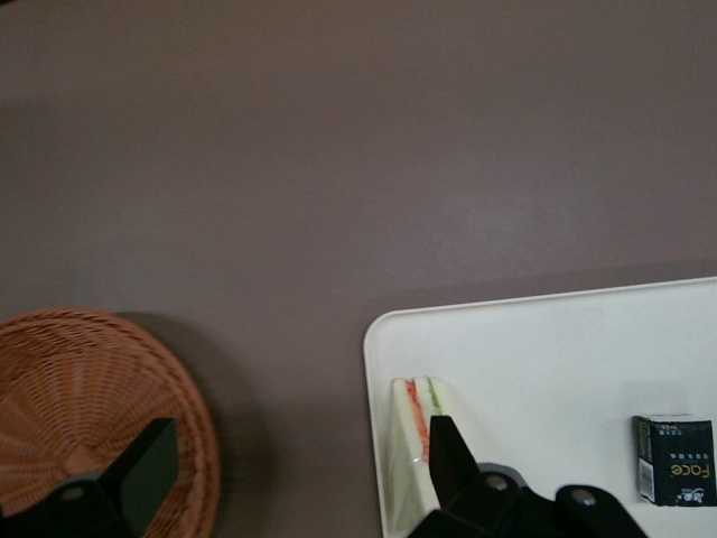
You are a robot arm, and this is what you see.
**Depth estimate for pixel (90, 509), please. Measure in cm.**
The camera sees pixel (90, 509) at a depth of 9.4 centimeters.

**Depth estimate for pixel (480, 239), please. Measure in cm.**
The camera sees pixel (480, 239) at a depth of 42.6 centimeters.

**Depth estimate for pixel (471, 420), please. Measure in cm.**
The camera sees pixel (471, 420) at a depth of 41.0 centimeters.

**Depth estimate for pixel (78, 305), please. Measure in cm.**
The camera sees pixel (78, 305) at a depth of 44.3 centimeters.

**Depth estimate for pixel (419, 244), please. Measure in cm.**
The camera sees pixel (419, 244) at a depth of 42.9 centimeters.

**Depth estimate for pixel (610, 72), please. Measure in cm.**
The camera sees pixel (610, 72) at a depth of 43.2 centimeters.

**Pixel (429, 308) is less than 73 centimeters from camera, true? Reply YES or NO.**
YES

